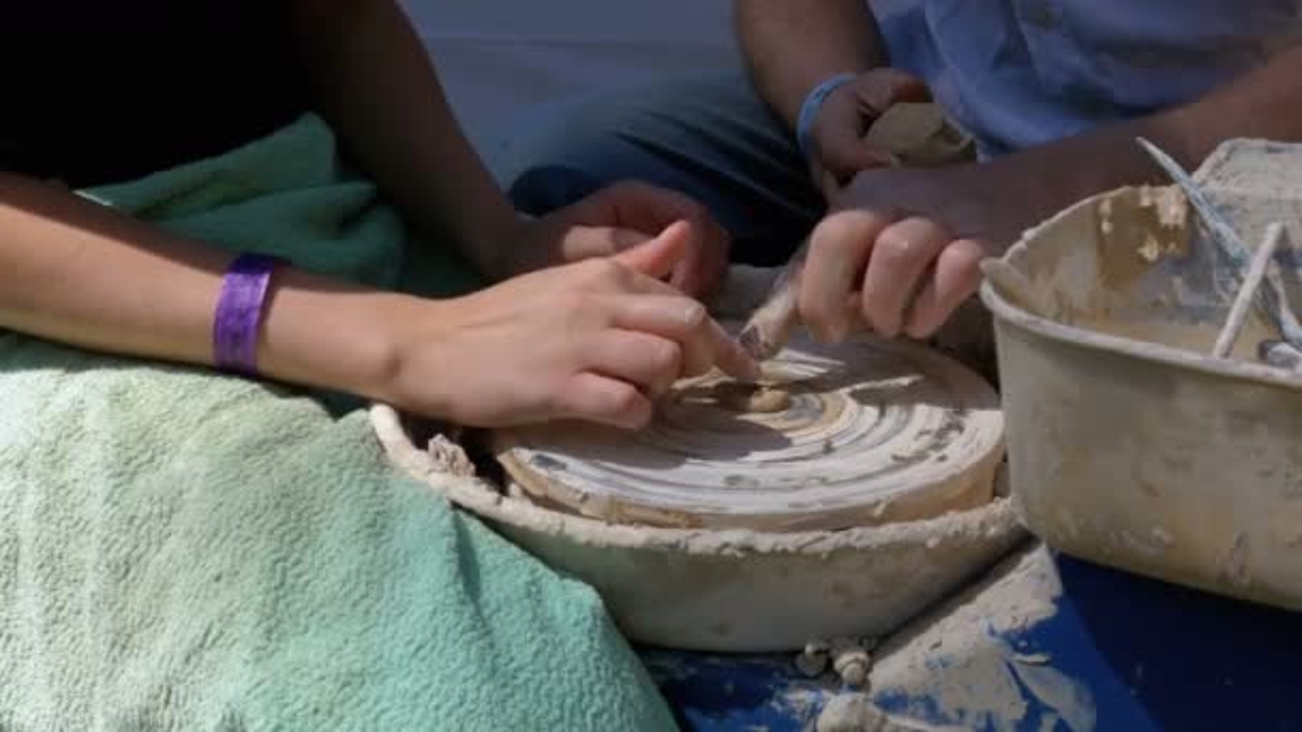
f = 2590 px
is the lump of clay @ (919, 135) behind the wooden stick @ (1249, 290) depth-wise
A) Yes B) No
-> A)
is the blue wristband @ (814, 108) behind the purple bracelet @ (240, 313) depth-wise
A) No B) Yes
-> B)
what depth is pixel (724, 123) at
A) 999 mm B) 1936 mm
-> B)
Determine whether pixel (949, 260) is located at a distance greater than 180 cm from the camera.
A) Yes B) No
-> B)
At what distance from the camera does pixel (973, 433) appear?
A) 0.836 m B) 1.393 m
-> B)
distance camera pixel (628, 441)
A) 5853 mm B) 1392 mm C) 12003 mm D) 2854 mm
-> B)
